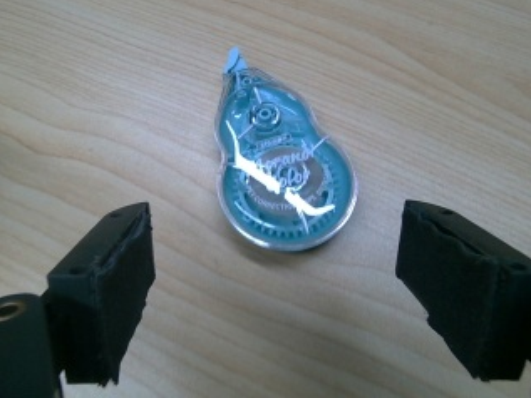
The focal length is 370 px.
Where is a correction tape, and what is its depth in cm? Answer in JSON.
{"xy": [287, 188], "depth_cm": 13.3}
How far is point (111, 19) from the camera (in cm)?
19.1
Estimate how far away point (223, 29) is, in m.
0.185
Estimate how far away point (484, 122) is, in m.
0.157
